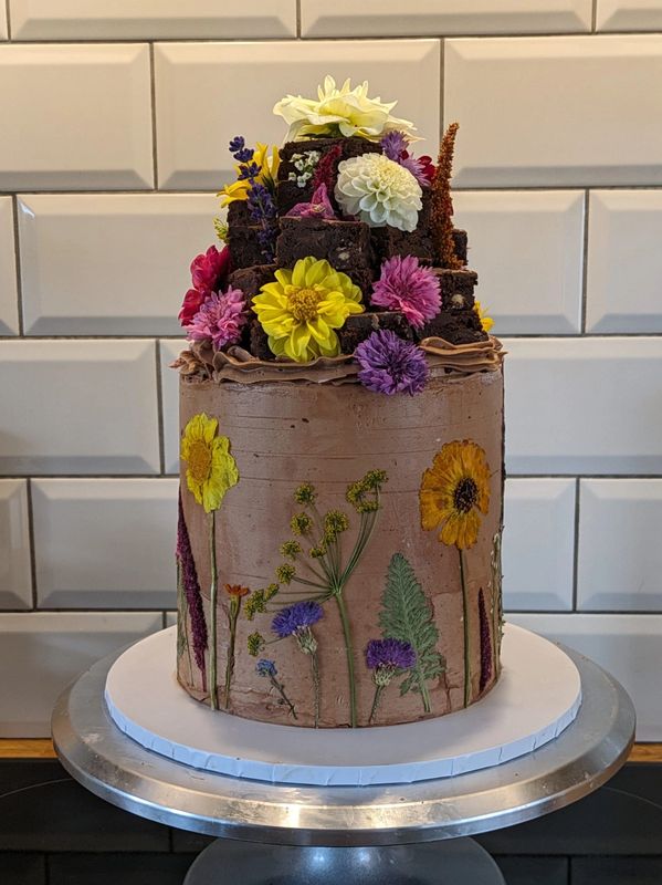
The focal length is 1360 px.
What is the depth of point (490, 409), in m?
0.737
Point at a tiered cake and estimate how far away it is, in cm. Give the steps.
Pixel: (339, 436)
Endpoints: (331, 82), (339, 724)
Span in the image = sqrt((339 - 331)^2 + (724 - 82)^2) = 642 px
Actual span: about 33.4 cm
Depth = focal length * actual span / span in the image = 1360 * 33.4 / 642 = 70.8 cm
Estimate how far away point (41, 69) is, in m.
0.965
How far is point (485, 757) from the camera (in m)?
0.669
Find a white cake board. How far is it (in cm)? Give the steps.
Pixel: (347, 750)
Endpoints: (118, 727), (576, 714)
Span in the image = sqrt((576 - 118)^2 + (727 - 714)^2) = 458 px
Actual span: about 23.5 cm
Depth = focal length * actual span / span in the image = 1360 * 23.5 / 458 = 69.8 cm
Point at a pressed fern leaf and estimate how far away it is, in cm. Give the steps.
Pixel: (411, 625)
Endpoints: (393, 553), (429, 710)
Span in the image = sqrt((429 - 393)^2 + (710 - 553)^2) = 161 px
Actual span: about 8.4 cm
Depth = focal length * actual span / span in the image = 1360 * 8.4 / 161 = 71.0 cm
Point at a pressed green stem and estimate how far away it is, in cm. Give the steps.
Pixel: (213, 616)
Endpoints: (213, 510), (213, 709)
Span in the image = 709 - 510 = 199 px
Actual span: about 10.7 cm
Depth = focal length * actual span / span in the image = 1360 * 10.7 / 199 = 73.1 cm
